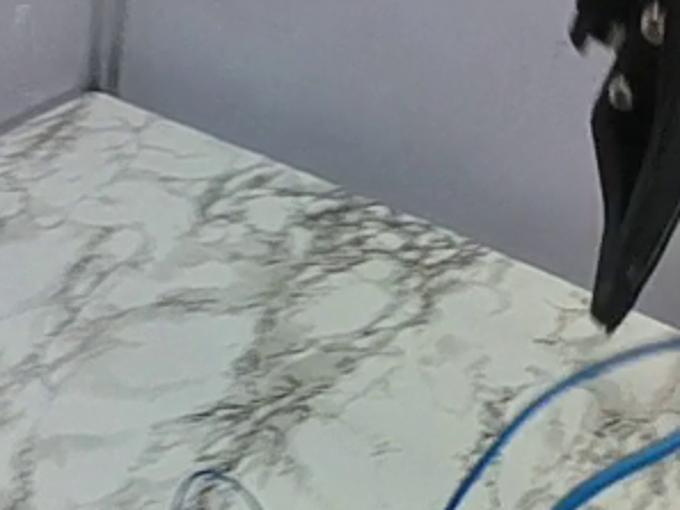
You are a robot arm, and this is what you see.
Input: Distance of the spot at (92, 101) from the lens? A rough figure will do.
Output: 73 cm
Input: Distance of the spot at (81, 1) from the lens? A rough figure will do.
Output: 72 cm
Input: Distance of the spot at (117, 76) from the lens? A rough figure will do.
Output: 80 cm
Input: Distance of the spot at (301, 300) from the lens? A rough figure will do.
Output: 53 cm
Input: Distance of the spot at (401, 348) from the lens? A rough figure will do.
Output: 51 cm
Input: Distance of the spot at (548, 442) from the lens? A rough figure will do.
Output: 46 cm
